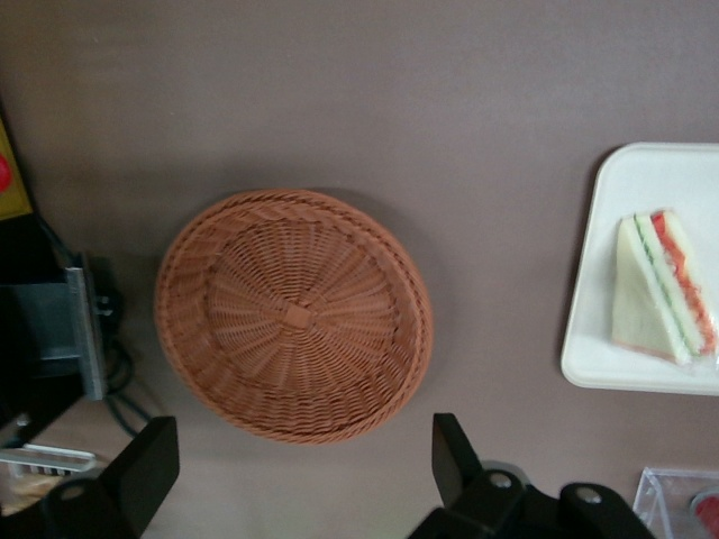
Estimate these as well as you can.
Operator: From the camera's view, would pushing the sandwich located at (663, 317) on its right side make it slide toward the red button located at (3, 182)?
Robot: yes
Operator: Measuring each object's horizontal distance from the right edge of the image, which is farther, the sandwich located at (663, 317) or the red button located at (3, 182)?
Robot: the red button
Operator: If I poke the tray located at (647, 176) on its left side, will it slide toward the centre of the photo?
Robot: no
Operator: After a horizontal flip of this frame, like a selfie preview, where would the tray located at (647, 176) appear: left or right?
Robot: left
